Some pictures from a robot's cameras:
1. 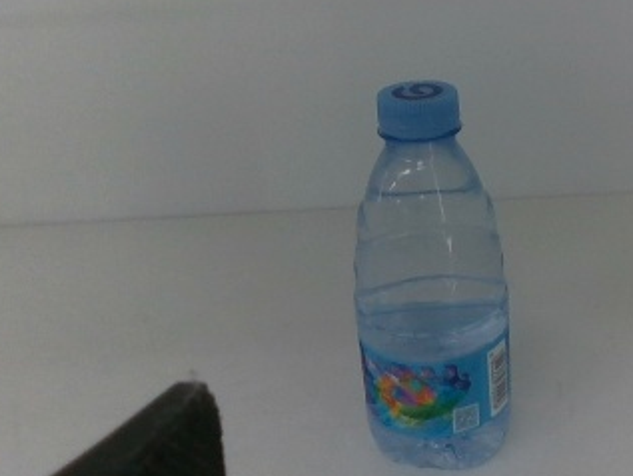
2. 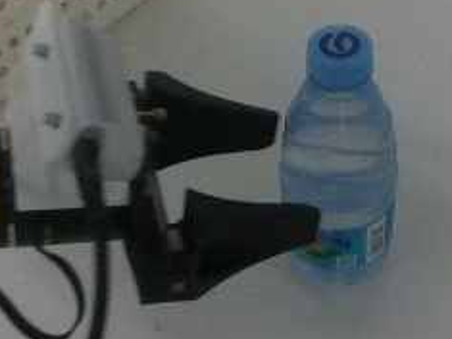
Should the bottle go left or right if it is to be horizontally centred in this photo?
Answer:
left
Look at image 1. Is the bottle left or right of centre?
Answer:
right
